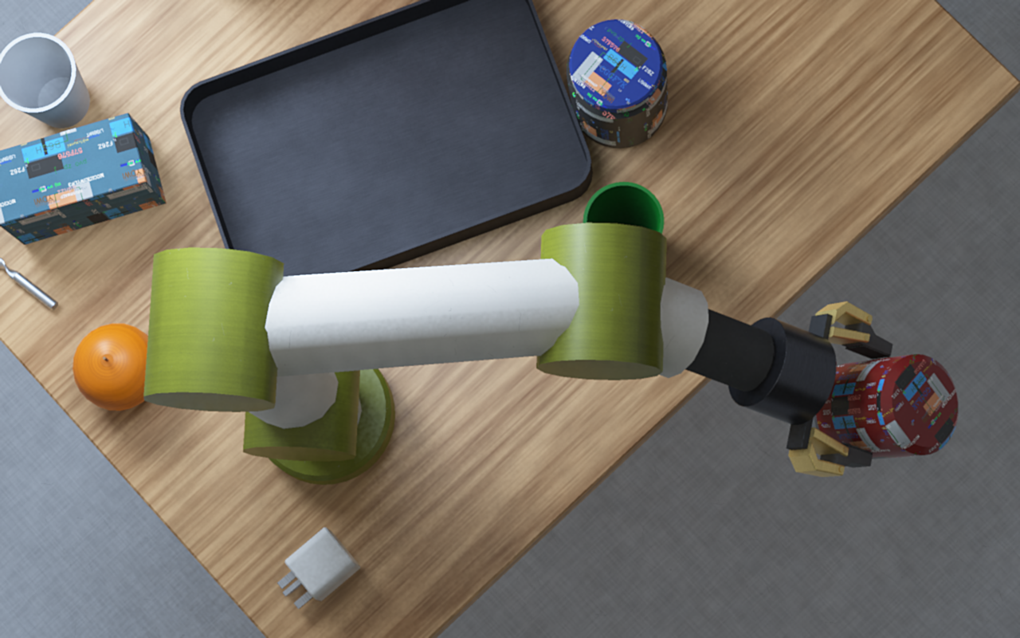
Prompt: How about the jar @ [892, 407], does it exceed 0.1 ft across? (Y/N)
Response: Y

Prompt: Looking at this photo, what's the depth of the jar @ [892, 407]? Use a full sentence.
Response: The scene depth at the jar @ [892, 407] is 5.7 ft.

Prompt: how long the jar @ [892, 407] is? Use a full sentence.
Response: The true length of the jar @ [892, 407], not its pixel size, is 0.3 ft.

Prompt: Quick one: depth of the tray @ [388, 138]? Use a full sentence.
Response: From the viewpoint of this photo, the tray @ [388, 138] is 6.6 ft away.

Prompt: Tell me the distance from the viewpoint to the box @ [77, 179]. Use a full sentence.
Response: The estimated depth of the box @ [77, 179] from the camera is 6.4 ft.

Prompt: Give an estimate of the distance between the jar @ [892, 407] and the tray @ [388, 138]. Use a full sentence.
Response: The jar @ [892, 407] and the tray @ [388, 138] sit about 1.7 ft from each other.

